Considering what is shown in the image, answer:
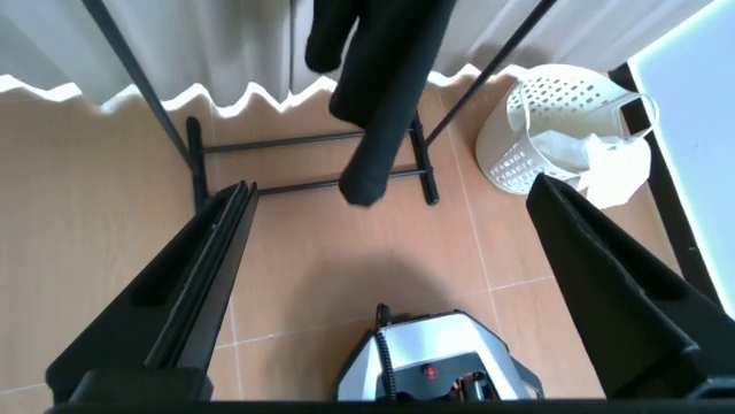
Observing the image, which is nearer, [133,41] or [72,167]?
[133,41]

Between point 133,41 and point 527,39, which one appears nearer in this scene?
point 133,41

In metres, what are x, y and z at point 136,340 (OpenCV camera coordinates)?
(-0.076, 0.045, 0.124)

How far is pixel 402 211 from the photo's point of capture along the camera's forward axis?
1.342m

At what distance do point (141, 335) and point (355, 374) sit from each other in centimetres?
84.9

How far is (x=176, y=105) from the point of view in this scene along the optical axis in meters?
1.276

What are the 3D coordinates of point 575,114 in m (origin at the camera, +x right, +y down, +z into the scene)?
(0.783, -0.340, 1.376)

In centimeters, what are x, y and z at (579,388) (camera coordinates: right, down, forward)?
(74.7, 62.7, 128.4)

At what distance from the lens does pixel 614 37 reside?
144.3 centimetres

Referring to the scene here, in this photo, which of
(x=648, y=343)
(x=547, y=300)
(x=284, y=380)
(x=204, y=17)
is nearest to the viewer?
(x=648, y=343)

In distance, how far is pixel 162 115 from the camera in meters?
0.814

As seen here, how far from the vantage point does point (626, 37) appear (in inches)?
57.39

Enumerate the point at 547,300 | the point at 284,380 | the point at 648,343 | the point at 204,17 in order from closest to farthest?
the point at 648,343, the point at 204,17, the point at 284,380, the point at 547,300

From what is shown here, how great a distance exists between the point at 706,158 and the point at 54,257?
2227mm

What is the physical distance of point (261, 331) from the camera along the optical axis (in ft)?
3.754

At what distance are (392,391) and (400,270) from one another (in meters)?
0.452

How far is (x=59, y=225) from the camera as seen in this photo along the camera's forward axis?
1122mm

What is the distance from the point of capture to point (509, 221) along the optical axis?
1419mm

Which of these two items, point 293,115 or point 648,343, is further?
point 293,115

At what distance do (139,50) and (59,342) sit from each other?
0.836 metres

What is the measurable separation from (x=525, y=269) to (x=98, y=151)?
4.968 feet

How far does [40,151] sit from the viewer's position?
3.829 ft

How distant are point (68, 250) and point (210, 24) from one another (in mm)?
785
